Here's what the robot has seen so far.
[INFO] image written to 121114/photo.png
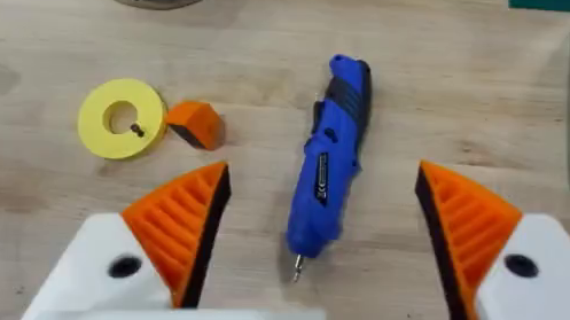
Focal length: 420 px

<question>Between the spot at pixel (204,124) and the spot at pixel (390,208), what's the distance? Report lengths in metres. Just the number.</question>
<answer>0.198</answer>
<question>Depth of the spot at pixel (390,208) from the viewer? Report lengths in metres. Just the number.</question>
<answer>0.412</answer>
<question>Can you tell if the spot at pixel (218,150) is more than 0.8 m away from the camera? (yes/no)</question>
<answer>no</answer>
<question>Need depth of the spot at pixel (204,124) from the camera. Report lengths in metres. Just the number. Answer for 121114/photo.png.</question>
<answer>0.401</answer>
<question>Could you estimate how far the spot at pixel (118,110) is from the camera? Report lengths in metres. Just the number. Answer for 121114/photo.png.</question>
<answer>0.460</answer>
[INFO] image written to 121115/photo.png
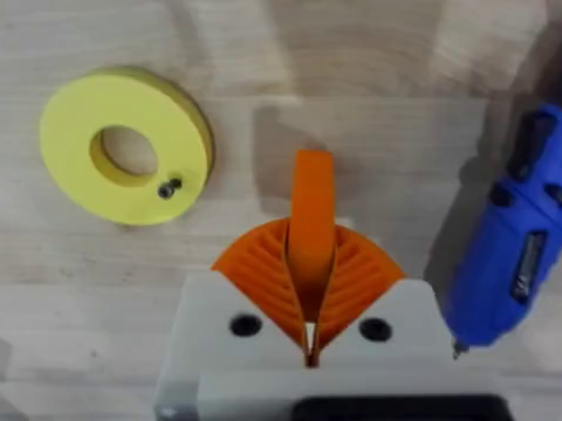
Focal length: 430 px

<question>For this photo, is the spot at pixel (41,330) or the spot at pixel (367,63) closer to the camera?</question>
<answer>spot at pixel (367,63)</answer>
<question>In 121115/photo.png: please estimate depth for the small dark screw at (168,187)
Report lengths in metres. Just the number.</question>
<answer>0.226</answer>
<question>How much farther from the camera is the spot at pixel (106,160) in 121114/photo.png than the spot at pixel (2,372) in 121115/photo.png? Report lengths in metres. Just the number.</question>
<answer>0.090</answer>
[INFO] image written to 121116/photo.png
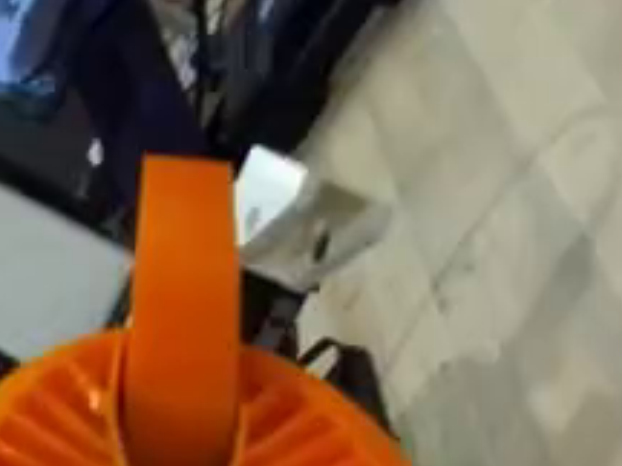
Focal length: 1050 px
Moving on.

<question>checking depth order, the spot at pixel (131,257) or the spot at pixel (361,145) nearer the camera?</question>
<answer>spot at pixel (131,257)</answer>
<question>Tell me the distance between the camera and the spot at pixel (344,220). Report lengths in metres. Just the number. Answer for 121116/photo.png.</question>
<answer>0.339</answer>
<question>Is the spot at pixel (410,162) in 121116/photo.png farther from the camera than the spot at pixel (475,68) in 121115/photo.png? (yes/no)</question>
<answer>yes</answer>
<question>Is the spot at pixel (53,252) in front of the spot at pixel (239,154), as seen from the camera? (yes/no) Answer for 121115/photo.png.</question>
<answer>no</answer>
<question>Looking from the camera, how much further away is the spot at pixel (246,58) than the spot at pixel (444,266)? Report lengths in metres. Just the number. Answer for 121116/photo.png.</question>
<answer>0.301</answer>
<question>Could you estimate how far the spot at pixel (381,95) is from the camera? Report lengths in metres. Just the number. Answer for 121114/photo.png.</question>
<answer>0.441</answer>
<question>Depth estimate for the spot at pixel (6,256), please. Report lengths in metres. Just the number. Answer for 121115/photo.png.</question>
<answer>0.293</answer>
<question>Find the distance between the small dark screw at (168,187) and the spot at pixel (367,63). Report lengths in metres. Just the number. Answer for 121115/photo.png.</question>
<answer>0.120</answer>
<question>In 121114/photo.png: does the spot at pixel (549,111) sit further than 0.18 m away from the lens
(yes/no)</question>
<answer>yes</answer>
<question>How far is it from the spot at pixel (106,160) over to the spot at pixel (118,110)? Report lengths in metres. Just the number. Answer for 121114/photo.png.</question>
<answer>0.054</answer>
